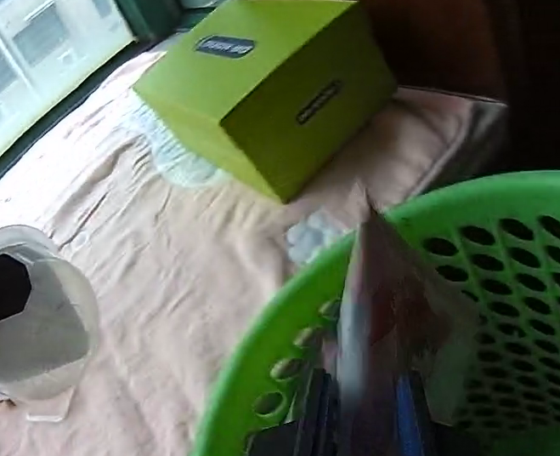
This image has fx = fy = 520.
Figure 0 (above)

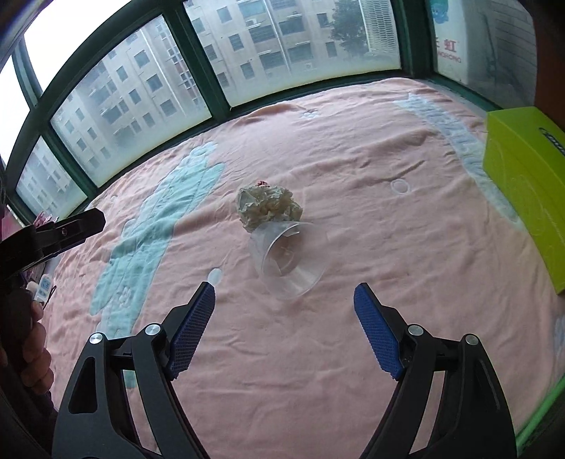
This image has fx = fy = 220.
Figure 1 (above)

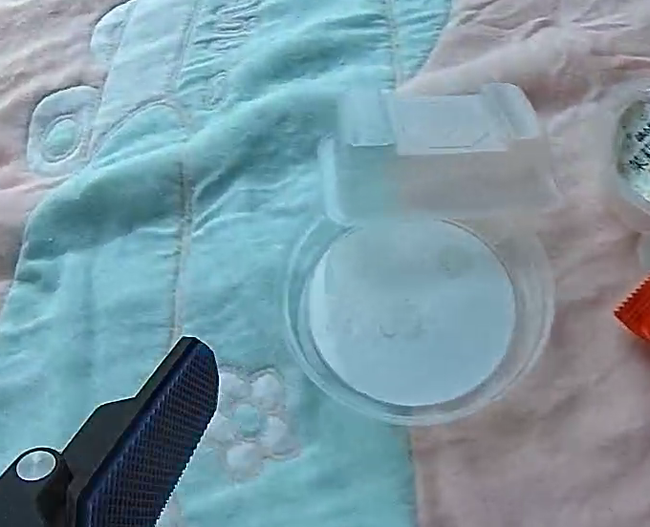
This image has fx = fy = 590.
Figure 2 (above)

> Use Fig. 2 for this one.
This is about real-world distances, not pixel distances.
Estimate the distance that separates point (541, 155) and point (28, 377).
21.7cm.
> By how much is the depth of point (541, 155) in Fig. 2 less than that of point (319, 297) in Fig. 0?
9.8cm.
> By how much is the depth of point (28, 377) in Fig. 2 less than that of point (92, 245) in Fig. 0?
27.1cm.
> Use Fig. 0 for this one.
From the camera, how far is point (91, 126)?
73.5cm.
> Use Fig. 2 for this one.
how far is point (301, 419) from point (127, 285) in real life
8.8cm.
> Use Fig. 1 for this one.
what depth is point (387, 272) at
17.0cm.
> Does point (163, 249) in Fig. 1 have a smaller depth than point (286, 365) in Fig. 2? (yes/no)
No.
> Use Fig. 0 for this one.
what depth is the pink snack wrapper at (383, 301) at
13.8cm.
